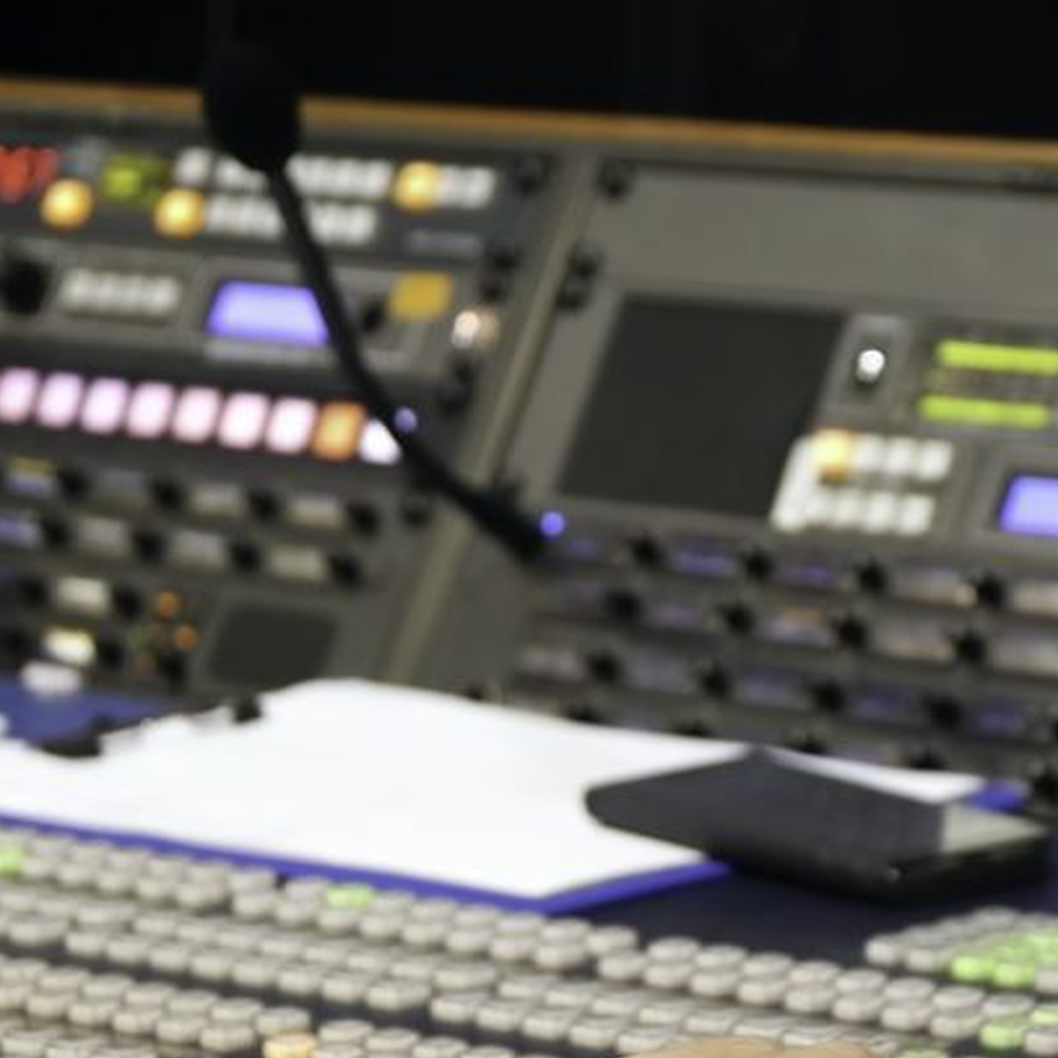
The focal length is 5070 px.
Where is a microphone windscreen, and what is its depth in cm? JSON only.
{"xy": [250, 105], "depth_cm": 177.1}
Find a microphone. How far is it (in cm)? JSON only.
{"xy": [271, 146], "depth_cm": 178.8}
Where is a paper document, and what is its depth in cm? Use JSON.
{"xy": [365, 788], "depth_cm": 170.4}
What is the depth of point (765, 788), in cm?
167.5
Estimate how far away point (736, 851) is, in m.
1.63
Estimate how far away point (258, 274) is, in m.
1.97
